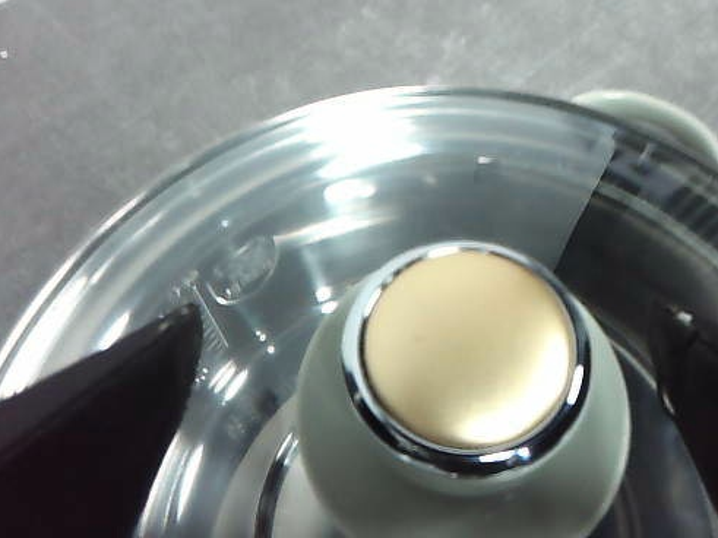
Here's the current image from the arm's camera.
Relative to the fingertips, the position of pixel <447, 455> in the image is lower.
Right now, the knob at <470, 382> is 1.7 centimetres from the gripper tips.
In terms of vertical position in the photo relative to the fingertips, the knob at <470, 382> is further down.
